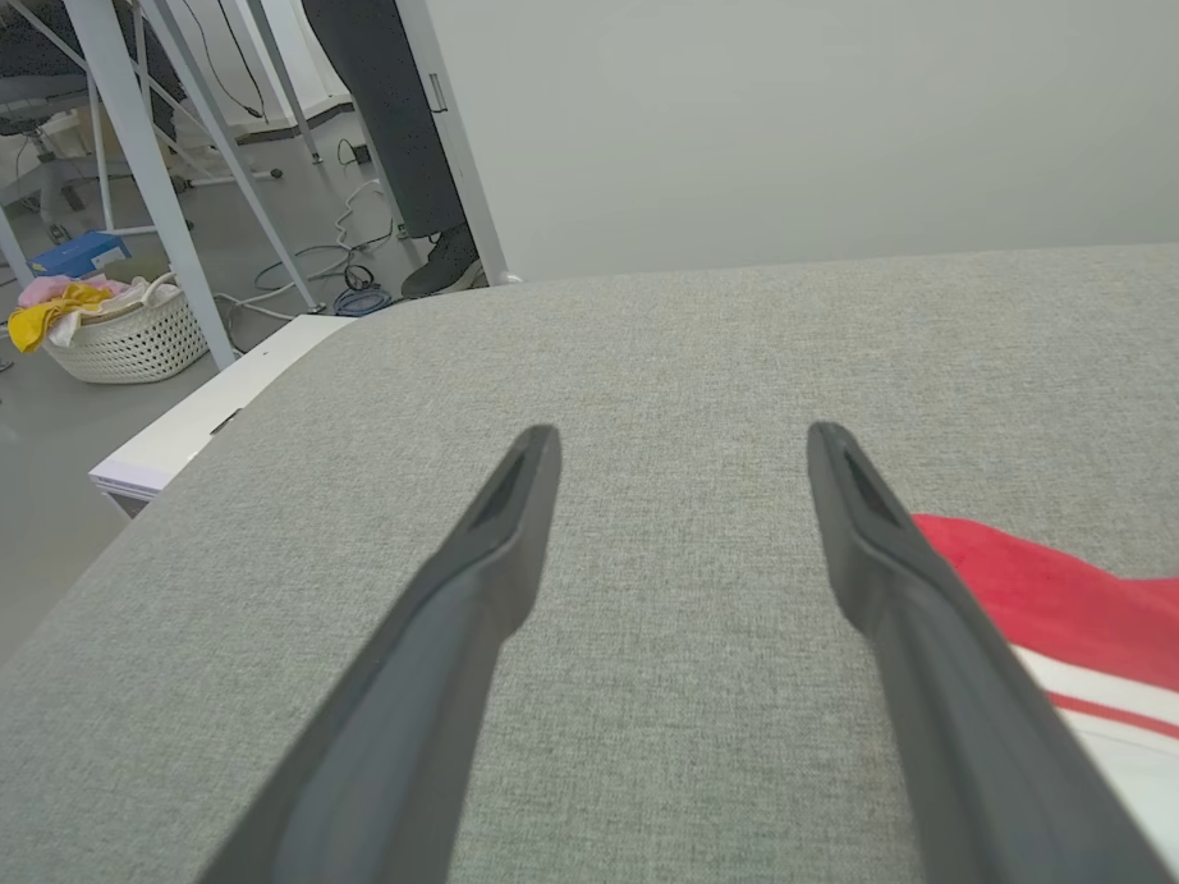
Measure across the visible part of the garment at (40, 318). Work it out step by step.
Physical size ≈ 16.5 cm
Opposite edges: (11, 339), (88, 285)
Apparent size = √((88 - 11)² + (339 - 285)²) = 94 px
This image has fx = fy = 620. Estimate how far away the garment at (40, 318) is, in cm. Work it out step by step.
Depth = focal length × physical size / apparent size = 620 × 16.5 / 94 = 108.8 cm
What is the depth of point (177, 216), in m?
0.920
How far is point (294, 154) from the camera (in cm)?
246.8
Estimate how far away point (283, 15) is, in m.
2.392
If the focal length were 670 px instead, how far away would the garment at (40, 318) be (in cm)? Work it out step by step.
Depth = focal length × physical size / apparent size = 670 × 16.5 / 94 = 117.6 cm
